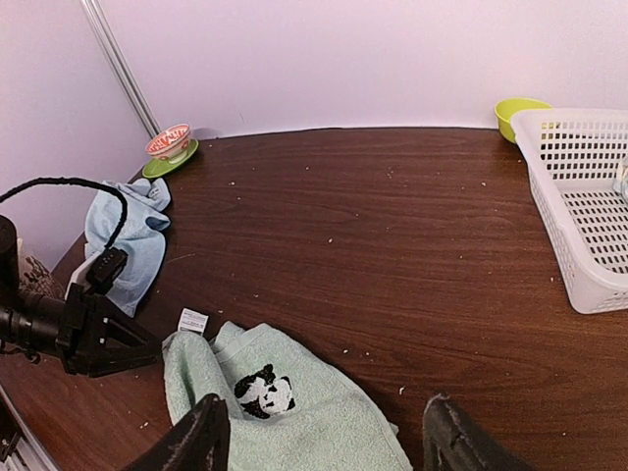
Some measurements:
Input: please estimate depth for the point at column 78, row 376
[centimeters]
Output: approx. 34.8 cm
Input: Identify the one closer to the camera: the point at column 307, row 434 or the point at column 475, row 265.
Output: the point at column 307, row 434
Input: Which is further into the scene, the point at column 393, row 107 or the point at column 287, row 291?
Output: the point at column 393, row 107
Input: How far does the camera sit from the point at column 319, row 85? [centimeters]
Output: approx. 60.0 cm
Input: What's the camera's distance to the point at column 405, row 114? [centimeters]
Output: approx. 58.2 cm
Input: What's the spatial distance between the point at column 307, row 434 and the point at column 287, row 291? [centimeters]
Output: approx. 18.0 cm
